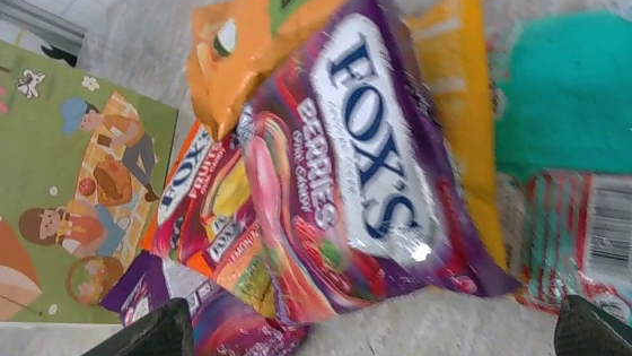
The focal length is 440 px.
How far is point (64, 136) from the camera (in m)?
0.355
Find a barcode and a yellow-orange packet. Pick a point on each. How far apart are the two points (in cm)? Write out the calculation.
Barcode: pixel (617, 226), depth ≈ 14.6 cm
Yellow-orange packet: pixel (447, 33), depth ≈ 18.1 cm
Offset across the image ≈ 8.9 cm
Depth offset = 18.1 - 14.6 = 3.5 cm
Distance = √(offset across the image² + depth offset²) = √(8.9² + 3.5²) = 9.6 cm
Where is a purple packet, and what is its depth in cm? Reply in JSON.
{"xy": [365, 220], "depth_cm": 15.7}
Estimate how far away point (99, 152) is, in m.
0.373
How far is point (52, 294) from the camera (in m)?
0.331
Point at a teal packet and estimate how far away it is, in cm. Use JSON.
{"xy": [598, 192], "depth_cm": 15.1}
